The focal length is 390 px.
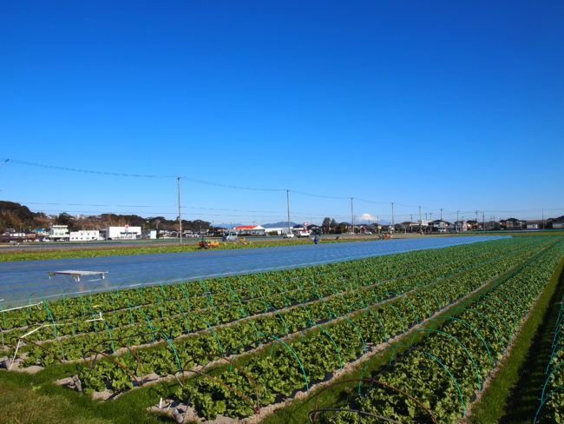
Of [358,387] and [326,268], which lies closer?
[358,387]

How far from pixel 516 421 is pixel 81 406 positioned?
8.08m

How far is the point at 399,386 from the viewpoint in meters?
7.65

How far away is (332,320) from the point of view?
13.5 meters

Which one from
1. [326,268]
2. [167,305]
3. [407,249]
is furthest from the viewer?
[407,249]

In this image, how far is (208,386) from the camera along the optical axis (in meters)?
7.79

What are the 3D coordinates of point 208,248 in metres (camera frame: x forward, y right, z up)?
(53.88, -10.20, -5.01)

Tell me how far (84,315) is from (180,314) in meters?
3.58

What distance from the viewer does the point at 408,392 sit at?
293 inches

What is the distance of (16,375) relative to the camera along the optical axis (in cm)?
893

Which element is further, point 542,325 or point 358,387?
point 542,325

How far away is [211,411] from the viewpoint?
689cm

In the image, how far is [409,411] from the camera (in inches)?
260

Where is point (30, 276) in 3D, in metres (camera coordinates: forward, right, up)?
(23.41, -15.19, -3.91)

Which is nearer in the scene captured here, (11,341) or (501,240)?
(11,341)

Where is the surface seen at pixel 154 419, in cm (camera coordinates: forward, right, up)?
(695, -230, -371)

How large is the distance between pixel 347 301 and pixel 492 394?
25.8ft

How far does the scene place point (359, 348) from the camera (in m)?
10.1

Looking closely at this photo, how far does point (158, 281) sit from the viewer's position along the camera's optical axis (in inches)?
854

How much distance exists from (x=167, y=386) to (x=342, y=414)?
387 centimetres

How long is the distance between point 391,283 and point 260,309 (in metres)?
8.31

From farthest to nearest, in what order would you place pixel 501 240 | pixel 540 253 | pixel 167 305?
pixel 501 240 > pixel 540 253 > pixel 167 305

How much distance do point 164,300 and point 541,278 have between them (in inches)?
771
